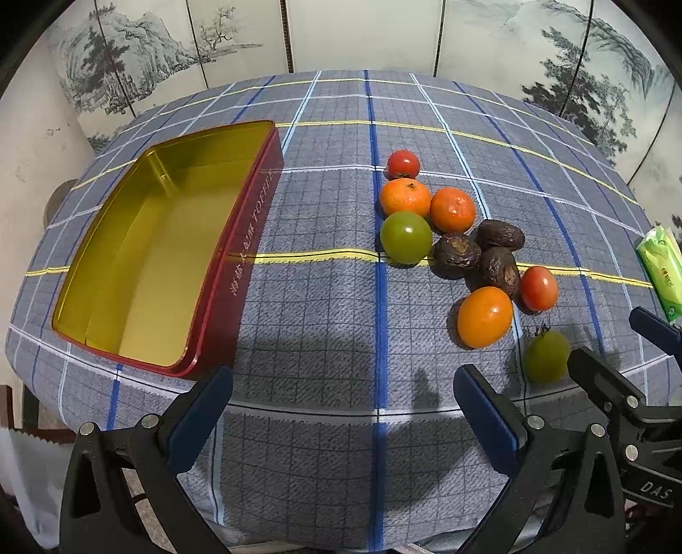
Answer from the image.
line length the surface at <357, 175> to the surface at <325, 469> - 24.0 centimeters
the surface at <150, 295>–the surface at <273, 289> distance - 11.4 centimeters
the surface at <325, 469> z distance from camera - 12.2 centimeters
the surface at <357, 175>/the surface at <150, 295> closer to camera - the surface at <150, 295>
